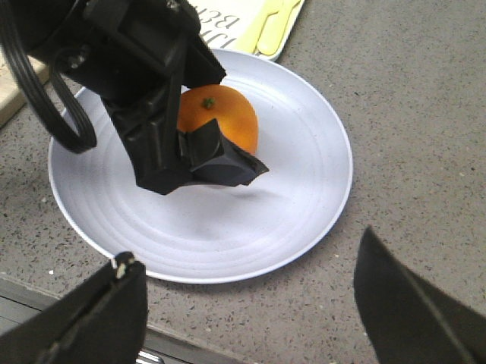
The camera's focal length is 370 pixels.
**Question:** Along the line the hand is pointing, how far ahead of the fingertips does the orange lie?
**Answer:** Roughly 166 millimeters.

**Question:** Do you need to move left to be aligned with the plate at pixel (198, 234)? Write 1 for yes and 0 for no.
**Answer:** 1

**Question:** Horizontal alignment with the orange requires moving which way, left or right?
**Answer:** I'm going with left.

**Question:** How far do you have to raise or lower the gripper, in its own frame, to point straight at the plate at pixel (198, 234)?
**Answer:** The up/down move of the end effector in its own frame that lines it up with the plate at pixel (198, 234) is 67 millimeters down.

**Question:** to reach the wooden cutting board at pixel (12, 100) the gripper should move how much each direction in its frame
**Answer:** The wooden cutting board at pixel (12, 100) is 198 millimeters left, 17 millimeters up and 221 millimeters forward.

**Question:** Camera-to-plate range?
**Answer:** 273 millimeters.

